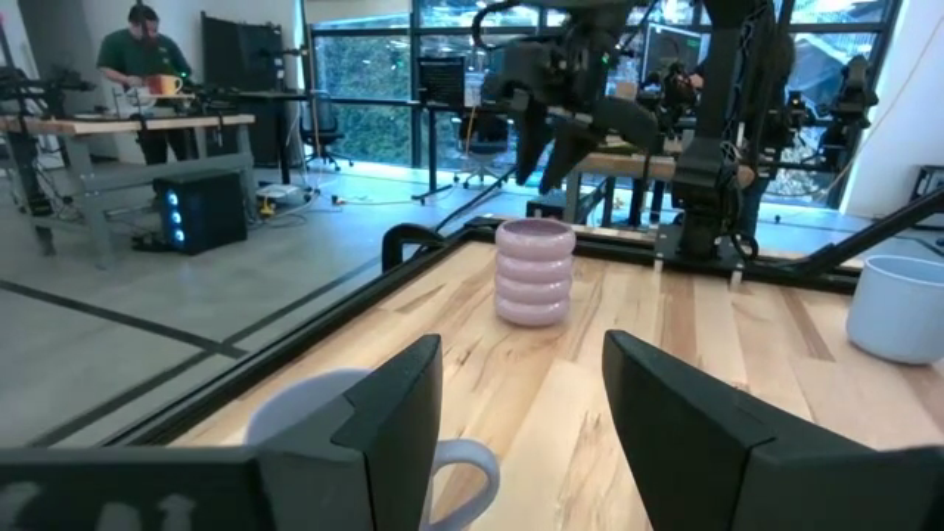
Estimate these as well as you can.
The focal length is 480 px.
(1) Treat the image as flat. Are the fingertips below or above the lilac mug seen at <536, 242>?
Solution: below
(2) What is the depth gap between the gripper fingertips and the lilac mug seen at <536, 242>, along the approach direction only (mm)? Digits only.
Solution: 393
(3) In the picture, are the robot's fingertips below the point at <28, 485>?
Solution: no
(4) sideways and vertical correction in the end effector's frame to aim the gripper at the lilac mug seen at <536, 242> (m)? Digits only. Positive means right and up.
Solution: (0.05, -0.09)
